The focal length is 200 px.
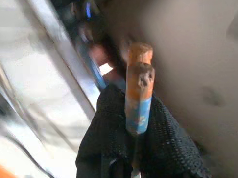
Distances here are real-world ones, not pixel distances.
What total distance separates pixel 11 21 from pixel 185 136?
50.9 centimetres

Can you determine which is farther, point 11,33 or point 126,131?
point 11,33

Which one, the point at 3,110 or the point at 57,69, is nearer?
the point at 3,110

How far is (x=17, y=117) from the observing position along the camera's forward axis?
0.48 meters

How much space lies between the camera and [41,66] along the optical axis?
48.9 centimetres

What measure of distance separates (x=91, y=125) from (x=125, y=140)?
0.01m

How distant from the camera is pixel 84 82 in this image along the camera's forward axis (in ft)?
1.65

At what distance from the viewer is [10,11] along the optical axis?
0.45 meters

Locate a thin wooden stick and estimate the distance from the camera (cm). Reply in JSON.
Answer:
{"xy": [139, 86], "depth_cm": 6.0}

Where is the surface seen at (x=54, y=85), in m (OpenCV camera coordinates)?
(-0.165, -0.008, 0.505)

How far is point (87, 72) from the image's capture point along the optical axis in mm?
500

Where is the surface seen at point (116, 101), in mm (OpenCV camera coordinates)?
(-1, 5, 76)

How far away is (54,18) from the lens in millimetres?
462

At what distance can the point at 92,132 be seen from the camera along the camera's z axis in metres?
0.07

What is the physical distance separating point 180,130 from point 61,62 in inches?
18.72

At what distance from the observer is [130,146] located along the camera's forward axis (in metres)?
0.07

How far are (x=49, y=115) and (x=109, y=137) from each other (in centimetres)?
48.4

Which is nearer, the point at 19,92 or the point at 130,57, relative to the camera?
the point at 130,57
